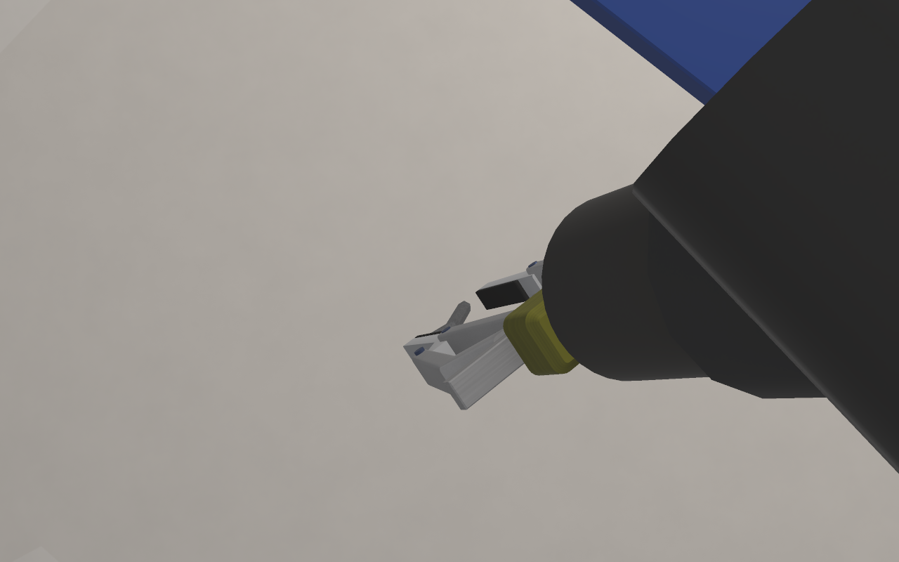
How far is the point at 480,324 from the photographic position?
1.334 ft

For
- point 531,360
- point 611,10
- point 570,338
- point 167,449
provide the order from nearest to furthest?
point 570,338, point 531,360, point 611,10, point 167,449

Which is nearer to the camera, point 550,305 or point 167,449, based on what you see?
point 550,305

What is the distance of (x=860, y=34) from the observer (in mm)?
184

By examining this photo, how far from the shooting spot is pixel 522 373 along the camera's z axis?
1.39 metres

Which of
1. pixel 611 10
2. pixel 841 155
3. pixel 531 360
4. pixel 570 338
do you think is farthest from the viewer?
pixel 611 10

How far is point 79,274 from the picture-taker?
141.4 cm

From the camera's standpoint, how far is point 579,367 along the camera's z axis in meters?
1.40

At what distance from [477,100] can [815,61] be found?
4.210ft

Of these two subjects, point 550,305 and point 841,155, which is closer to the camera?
point 841,155

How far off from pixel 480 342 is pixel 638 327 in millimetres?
90

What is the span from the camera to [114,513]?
1.36m

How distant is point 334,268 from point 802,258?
1.24m

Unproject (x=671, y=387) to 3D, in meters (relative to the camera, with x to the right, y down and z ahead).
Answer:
(0.296, 0.142, 1.391)

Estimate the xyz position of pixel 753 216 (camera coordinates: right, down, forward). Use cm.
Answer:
(5.9, -1.3, 20.3)

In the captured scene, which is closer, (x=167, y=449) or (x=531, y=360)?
(x=531, y=360)

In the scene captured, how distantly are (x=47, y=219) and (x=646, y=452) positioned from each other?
2.846 feet

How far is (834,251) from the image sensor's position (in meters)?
0.20

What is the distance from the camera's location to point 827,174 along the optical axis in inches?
7.52

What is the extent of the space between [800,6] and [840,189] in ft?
2.26

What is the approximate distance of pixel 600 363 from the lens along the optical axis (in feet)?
1.10

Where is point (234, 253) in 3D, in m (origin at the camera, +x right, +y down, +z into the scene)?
(-0.292, -0.038, 1.419)

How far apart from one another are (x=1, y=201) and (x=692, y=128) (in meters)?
1.40
